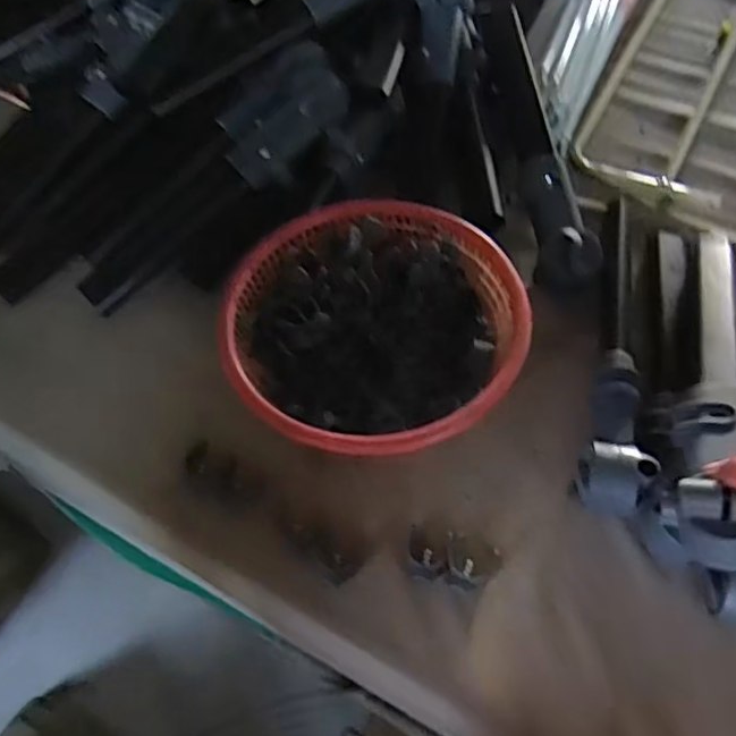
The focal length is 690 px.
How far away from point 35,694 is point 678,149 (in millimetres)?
1433

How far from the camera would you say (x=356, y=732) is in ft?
3.965

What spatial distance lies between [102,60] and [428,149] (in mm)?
455

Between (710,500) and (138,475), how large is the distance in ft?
1.799

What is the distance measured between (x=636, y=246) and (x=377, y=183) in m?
0.322

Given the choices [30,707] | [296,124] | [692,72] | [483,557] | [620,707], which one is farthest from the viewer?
[30,707]

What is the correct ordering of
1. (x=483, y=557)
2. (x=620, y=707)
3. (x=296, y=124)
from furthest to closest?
(x=296, y=124)
(x=483, y=557)
(x=620, y=707)

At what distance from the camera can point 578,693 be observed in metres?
0.574

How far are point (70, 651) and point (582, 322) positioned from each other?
45.95 inches

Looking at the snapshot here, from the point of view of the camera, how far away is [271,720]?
129.2 cm

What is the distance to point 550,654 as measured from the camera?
0.593 metres

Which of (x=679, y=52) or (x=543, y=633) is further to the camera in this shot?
(x=679, y=52)

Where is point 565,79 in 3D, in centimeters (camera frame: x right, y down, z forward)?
(26.2, -38.3, 91.5)

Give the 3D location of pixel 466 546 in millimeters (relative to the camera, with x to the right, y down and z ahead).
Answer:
(93, 168, 643)

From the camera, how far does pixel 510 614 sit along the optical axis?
61.3 centimetres

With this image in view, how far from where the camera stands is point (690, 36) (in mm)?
1060

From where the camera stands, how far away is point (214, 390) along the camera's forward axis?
746 mm

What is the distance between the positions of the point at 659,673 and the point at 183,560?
46.1cm

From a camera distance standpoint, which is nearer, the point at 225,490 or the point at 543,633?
the point at 543,633

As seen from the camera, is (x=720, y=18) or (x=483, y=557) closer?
(x=483, y=557)

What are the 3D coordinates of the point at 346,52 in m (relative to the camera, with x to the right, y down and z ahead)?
(-0.027, -0.394, 0.867)

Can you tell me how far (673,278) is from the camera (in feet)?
2.582

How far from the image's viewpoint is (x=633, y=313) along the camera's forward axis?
29.59 inches
